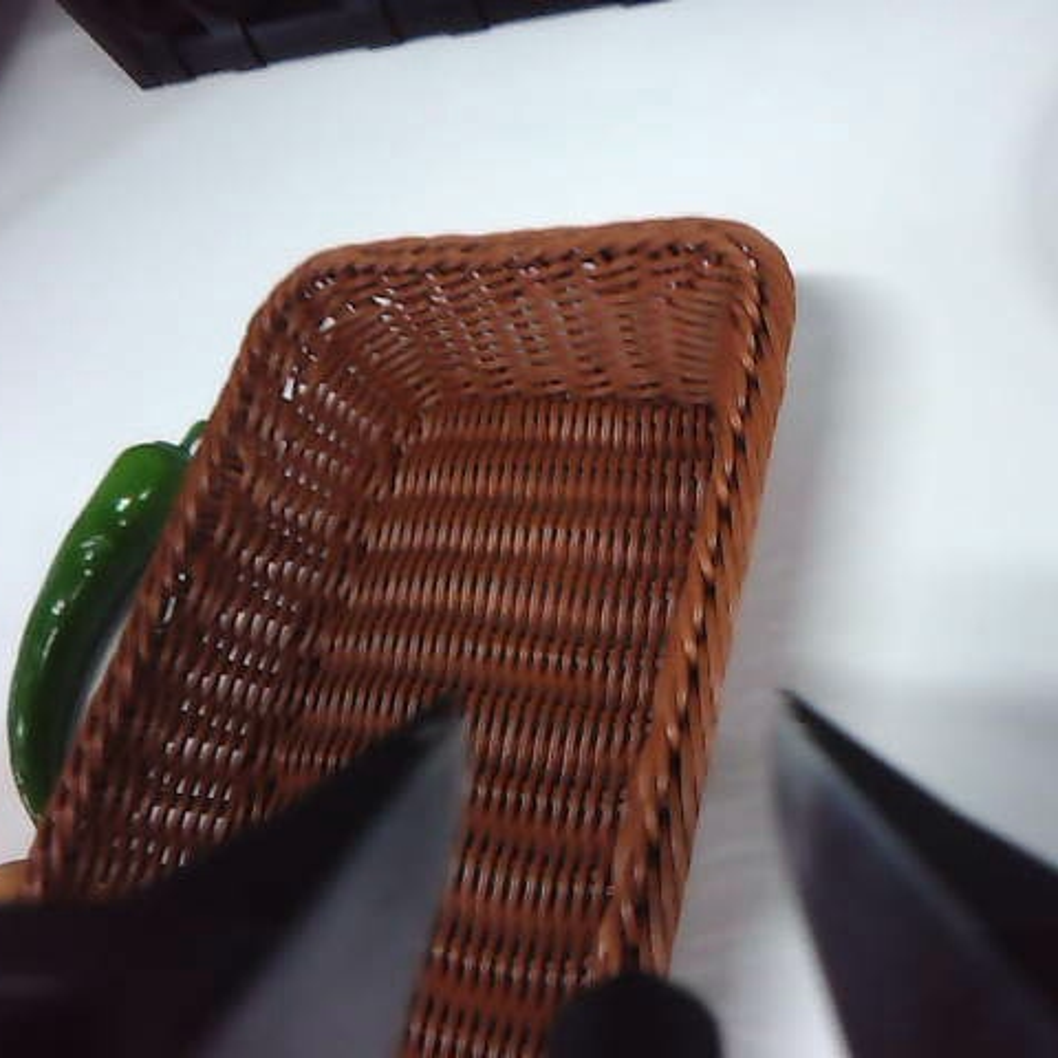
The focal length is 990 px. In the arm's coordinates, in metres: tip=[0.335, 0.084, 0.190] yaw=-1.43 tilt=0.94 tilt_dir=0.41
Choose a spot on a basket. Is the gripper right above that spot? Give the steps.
Basket: at (494, 554)
Spot straight below the gripper: (817, 912)
Error right in the image ~ -0.097 m
Error up in the image ~ 0.117 m
Image right, in the arm's axes = (cos(yaw), sin(yaw)) = (cos(-1.43), sin(-1.43)) = (0.140, -0.990)
Image up, in the arm's axes = (-sin(yaw), cos(yaw)) = (0.990, 0.140)
Move = error right * image right + error up * image up = -0.097 * (0.140, -0.990) + 0.117 * (0.990, 0.140) = (0.102, 0.112) m
New position = tip + move = (0.335, 0.084) + (0.102, 0.112) = (0.437, 0.196) m
Length of the move = sqrt(0.102**2 + 0.112**2) = 0.151 m
Lined up (within 0.02 m)? 0.151 >= 0.02, so no
